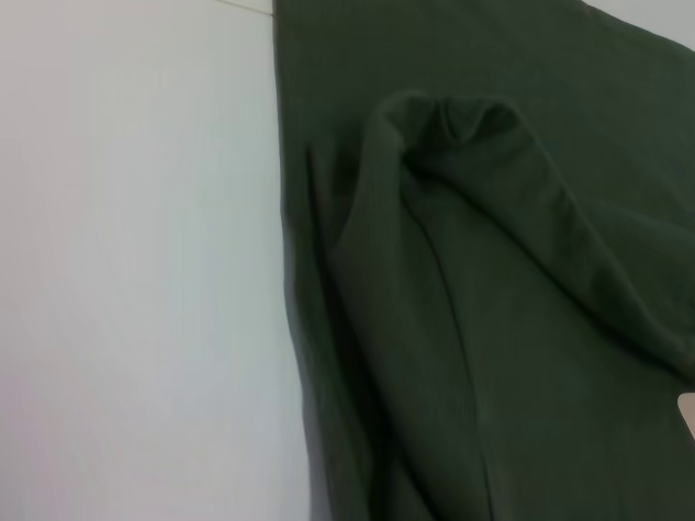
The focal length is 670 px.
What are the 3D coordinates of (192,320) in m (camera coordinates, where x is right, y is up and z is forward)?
(-0.049, -0.019, 0.211)

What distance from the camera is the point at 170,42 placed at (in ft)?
0.884

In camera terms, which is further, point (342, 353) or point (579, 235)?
point (579, 235)

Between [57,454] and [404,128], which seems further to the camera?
[404,128]

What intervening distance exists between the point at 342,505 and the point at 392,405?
35 millimetres

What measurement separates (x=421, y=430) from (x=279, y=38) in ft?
0.605

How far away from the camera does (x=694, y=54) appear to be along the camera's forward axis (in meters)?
0.516

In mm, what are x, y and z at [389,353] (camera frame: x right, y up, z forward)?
(14, -31, 220)

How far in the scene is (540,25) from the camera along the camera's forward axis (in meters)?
0.423

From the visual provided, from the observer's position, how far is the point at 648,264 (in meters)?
0.341

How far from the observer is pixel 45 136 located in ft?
0.724

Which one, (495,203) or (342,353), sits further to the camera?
(495,203)

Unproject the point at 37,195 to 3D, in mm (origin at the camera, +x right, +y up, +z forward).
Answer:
(-96, 20, 208)

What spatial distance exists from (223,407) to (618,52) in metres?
0.385

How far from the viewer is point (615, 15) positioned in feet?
1.596

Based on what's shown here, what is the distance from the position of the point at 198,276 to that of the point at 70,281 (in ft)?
0.127

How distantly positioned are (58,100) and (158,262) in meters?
0.069

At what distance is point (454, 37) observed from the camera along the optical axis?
36.8 cm

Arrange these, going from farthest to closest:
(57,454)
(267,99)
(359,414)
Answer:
1. (267,99)
2. (359,414)
3. (57,454)

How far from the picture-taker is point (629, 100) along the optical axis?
0.427 metres

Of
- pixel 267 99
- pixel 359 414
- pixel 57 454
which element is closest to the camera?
pixel 57 454

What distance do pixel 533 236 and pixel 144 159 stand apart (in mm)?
162

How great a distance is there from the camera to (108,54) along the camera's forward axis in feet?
0.824
